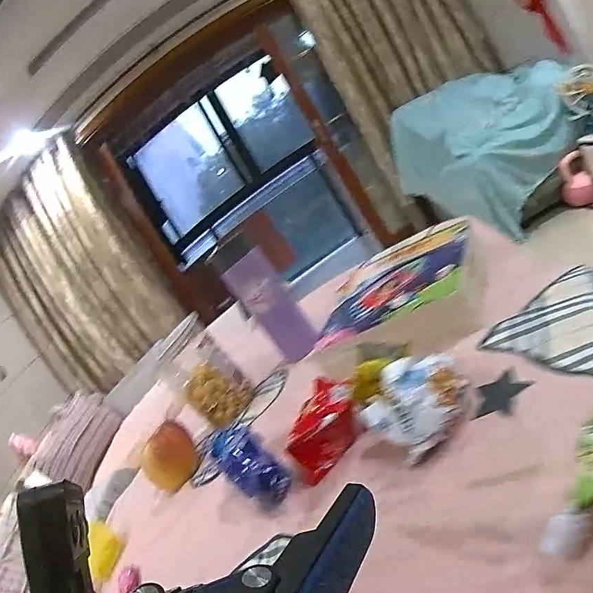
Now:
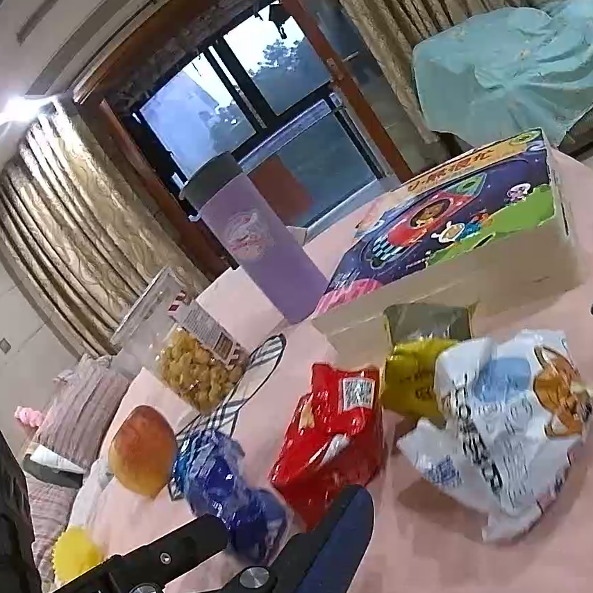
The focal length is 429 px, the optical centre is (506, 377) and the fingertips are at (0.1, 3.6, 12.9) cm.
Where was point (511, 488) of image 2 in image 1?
[414, 429]
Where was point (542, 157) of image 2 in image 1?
[464, 247]
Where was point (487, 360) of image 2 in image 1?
[408, 369]
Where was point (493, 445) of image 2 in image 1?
[406, 410]
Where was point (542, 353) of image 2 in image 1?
[438, 365]
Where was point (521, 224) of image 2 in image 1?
[440, 295]
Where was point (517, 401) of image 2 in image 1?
[420, 388]
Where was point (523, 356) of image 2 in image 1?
[427, 367]
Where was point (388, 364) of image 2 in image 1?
[357, 373]
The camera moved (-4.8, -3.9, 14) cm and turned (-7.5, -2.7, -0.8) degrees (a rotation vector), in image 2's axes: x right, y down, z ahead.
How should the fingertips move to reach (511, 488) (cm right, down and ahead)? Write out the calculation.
Same point in image 1: (414, 429)
Lens distortion: small
Without the rotation = (414, 429) rotated by (7.5, 2.7, 0.8) degrees = (435, 371)
Parallax in y = 371 - 488 = -117 px
Pixels from centre = 371 - 377 = -6 px
Depth = (focal length * move down - pixels from centre * move ahead) / parallax = (429 * (-3.9) - (-6) * 14) / (-117) = (-1673.1 - (-84)) / (-117) = -1589.1 / (-117) = 13.6 cm
Right of the camera = (x - centre x) * depth / focal length = (511 - 506) * 13.6 / 429 = 0.2 cm
Down from the camera = (y - centre y) * depth / focal length = (488 - 377) * 13.6 / 429 = 3.5 cm
Offset = (right, down, depth) - fingertips = (0.2, 3.5, 13.6) - (0.1, 3.6, 12.9) = (0.1, -0.1, 0.7) cm
Is that point where the fingertips would close? maybe
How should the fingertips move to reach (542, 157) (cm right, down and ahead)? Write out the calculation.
Same point in image 1: (464, 247)
Lens distortion: too large to triangulate
Estimated depth ≈ 27.4 cm
Right of the camera ≈ 2.5 cm
Down from the camera ≈ -15.5 cm
Offset = (right, down, depth) - fingertips = (2.5, -15.5, 27.4) - (0.1, 3.6, 12.9) = (2.4, -19.1, 14.5) cm
Is that point where the fingertips would close? no
